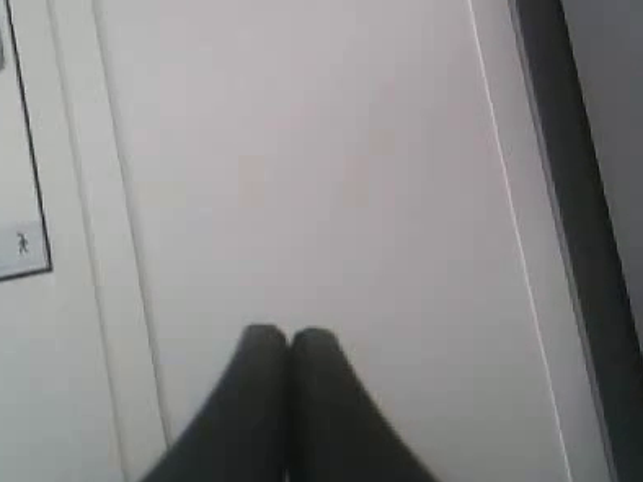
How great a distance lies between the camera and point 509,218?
119.3 cm

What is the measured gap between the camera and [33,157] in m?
1.18

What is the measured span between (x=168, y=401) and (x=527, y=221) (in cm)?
58.3

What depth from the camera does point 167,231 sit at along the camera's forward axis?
46.53 inches

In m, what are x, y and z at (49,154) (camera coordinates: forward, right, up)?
(1.174, -0.403, 0.128)

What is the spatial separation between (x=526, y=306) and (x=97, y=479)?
2.178ft

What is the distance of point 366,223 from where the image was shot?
118.7cm

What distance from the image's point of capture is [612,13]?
42.51 inches

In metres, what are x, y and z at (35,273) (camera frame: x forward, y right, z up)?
(1.180, -0.422, -0.048)

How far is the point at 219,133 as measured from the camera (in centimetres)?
118.4

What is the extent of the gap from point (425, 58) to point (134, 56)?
43.6cm

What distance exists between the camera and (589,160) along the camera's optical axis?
115.2 centimetres

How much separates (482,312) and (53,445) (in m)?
0.65

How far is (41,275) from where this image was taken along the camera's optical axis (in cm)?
118.0

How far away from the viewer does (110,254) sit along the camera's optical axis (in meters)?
1.18

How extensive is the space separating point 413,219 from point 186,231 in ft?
1.10

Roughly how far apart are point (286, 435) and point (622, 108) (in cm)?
110.9

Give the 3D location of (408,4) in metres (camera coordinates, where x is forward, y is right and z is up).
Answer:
(1.194, 0.132, 0.356)
